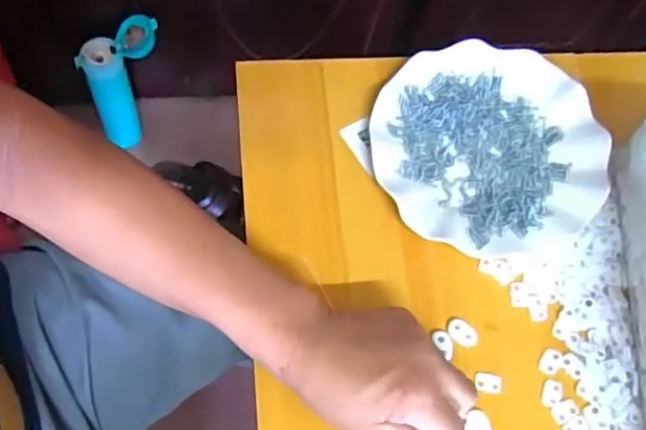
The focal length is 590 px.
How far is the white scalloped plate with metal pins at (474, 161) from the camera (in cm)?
46.8
